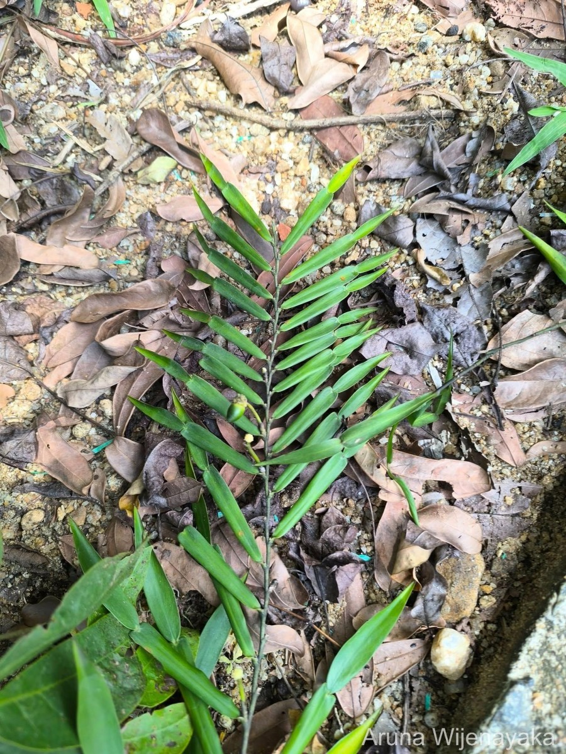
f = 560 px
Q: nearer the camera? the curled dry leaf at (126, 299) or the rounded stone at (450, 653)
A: The closer one is the rounded stone.
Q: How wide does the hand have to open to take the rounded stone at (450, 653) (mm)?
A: Probably around 21 millimetres.
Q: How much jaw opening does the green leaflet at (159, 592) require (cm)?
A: I'd estimate 1.4 centimetres.
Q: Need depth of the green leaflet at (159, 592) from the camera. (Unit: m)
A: 0.288 metres, roughly.
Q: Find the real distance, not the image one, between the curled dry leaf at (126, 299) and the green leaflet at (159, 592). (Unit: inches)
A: Roughly 6.7 inches in a straight line.
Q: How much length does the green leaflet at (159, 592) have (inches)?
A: I make the green leaflet at (159, 592) about 2.8 inches.
